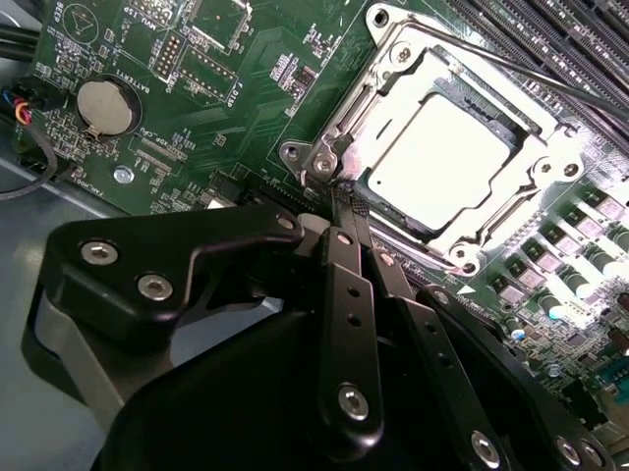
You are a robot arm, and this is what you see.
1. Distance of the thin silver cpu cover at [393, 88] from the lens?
Somewhere near 13.3cm.
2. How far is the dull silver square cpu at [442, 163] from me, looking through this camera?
About 14.4cm from the camera.
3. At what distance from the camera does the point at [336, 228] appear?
It's about 12.7cm away.
